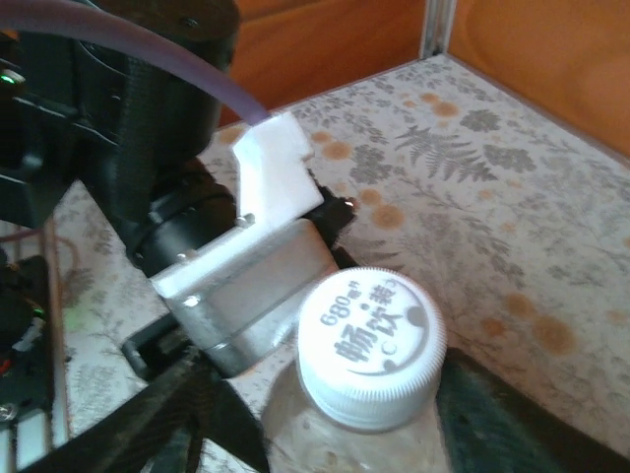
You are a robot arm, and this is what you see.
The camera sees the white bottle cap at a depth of 7 centimetres.
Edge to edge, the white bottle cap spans 3 centimetres.
